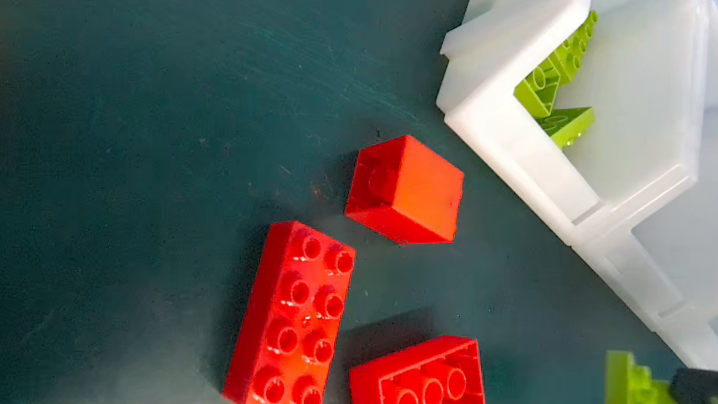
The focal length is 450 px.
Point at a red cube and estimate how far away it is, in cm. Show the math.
Pixel: (405, 191)
Edges: (353, 178), (459, 202)
Size in pixels = √((459 - 353)² + (202 - 178)²) = 109 px
True size ≈ 4.8 cm
Depth = focal length · true size / size in pixels = 450 · 4.8 / 109 = 19.8 cm
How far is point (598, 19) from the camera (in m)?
0.32
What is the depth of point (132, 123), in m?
0.16
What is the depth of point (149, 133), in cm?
16.0
